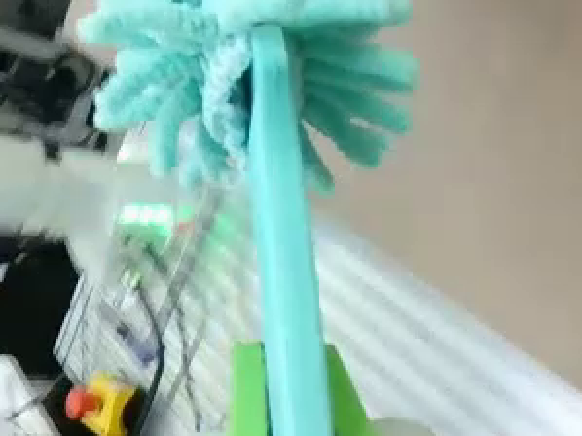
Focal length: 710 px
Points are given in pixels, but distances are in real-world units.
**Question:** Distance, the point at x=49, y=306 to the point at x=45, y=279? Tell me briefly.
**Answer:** About 109 mm.

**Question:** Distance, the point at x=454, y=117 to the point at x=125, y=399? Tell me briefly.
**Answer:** About 643 mm.

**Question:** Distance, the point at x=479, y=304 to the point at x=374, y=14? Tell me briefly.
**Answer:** About 375 mm.

